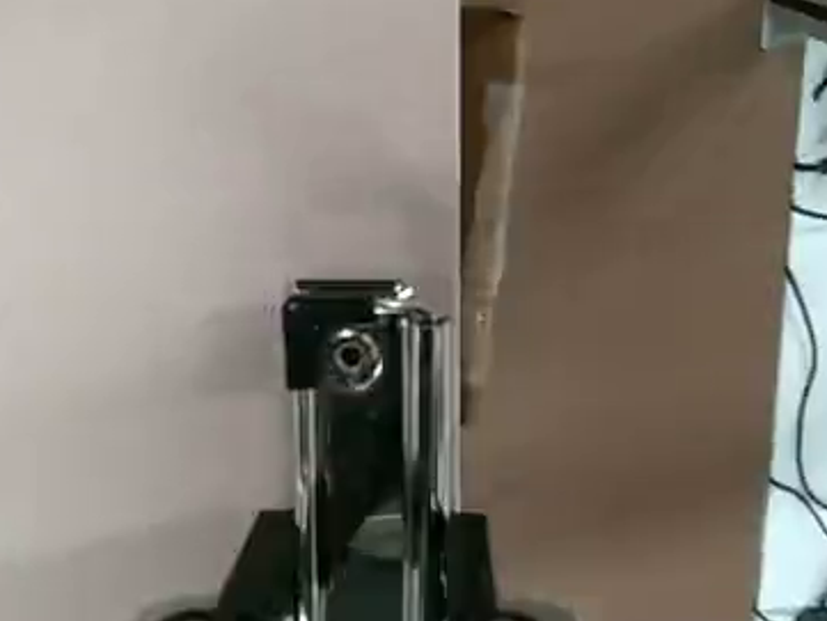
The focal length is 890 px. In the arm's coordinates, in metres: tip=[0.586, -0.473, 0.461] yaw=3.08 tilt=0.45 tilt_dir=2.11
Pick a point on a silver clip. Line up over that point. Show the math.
Silver clip: at (356, 500)
Spot straight below the gripper: (376, 559)
Error right in the picture: about -0.003 m
Error up in the picture: about 0.017 m
Picture right, in the arm's axes = (cos(yaw), sin(yaw)) = (cos(3.08), sin(3.08)) = (-0.998, 0.062)
Picture up, in the arm's axes = (-sin(yaw), cos(yaw)) = (-0.062, -0.998)
Move = error right * picture right + error up * picture up = -0.003 * (-0.998, 0.062) + 0.017 * (-0.062, -0.998) = (0.002, -0.017) m
New position = tip + move = (0.586, -0.473) + (0.002, -0.017) = (0.588, -0.490) m
Distance to move = sqrt(0.002^2 + (-0.017)^2) = 0.017 m
Lined up to begin with (within 0.02 m)? 0.017 < 0.02, so yes
